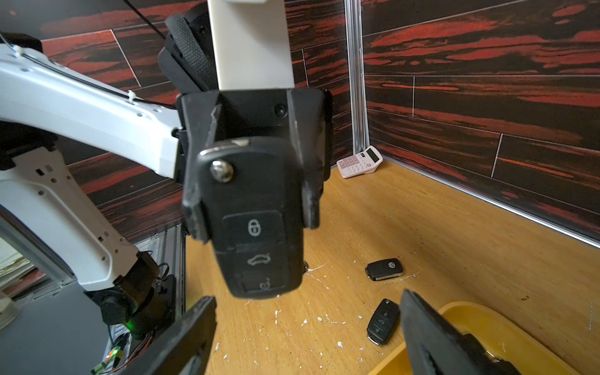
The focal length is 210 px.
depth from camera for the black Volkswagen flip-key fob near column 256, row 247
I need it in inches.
Approx. 3.0 inches.
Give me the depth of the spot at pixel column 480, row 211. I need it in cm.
Approx. 49.6 centimeters.
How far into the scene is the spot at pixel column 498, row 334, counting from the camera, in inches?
Approx. 10.8 inches.
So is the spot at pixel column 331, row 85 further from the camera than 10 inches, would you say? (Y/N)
Y.
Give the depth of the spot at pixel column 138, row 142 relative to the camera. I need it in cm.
Approx. 22.9 centimeters.
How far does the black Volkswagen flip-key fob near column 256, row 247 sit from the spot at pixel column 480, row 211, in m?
Approx. 0.605 meters.
